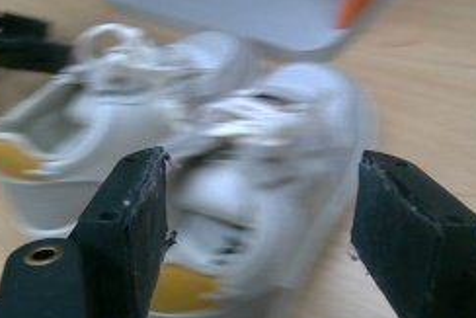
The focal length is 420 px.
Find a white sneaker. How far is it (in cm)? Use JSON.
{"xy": [119, 98], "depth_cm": 19.1}
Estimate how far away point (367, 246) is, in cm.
9.9
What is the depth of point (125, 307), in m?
0.078
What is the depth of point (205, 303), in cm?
13.6
